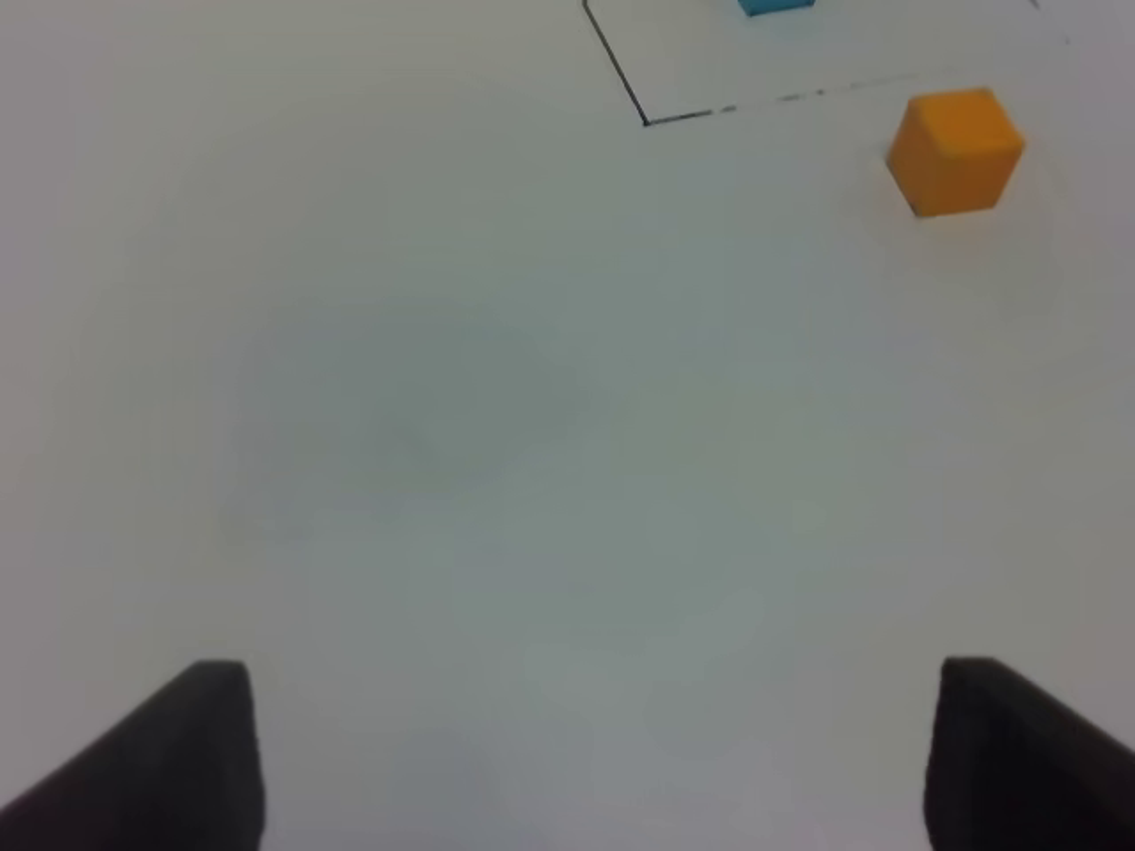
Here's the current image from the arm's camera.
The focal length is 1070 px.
| the orange cube_width (inches) | 2.4 |
| depth to the orange cube (inches) | 18.6 |
